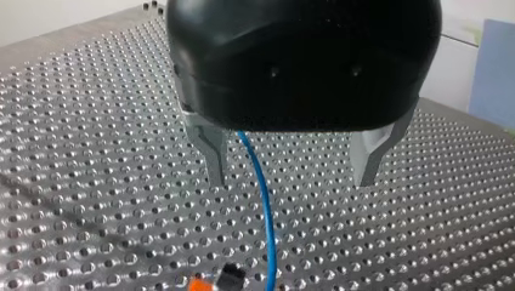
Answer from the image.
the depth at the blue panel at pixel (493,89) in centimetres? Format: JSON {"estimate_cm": 90.3}
